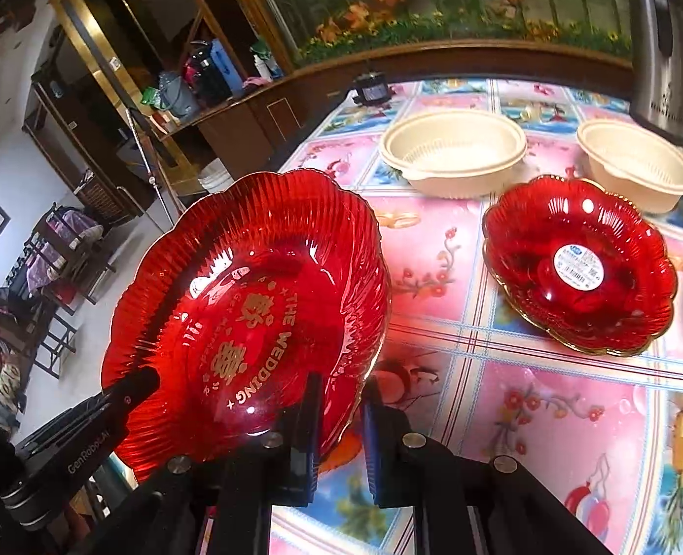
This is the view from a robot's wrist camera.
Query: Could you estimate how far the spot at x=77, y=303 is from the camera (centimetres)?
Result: 242.9 centimetres.
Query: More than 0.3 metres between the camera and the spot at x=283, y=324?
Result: No.
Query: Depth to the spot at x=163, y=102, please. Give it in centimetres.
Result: 131.9 centimetres.
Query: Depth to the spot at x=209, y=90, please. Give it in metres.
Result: 1.315 metres.
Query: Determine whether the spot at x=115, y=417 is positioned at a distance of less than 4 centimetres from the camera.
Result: No.
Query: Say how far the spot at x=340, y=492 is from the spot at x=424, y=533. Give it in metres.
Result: 0.125 metres.
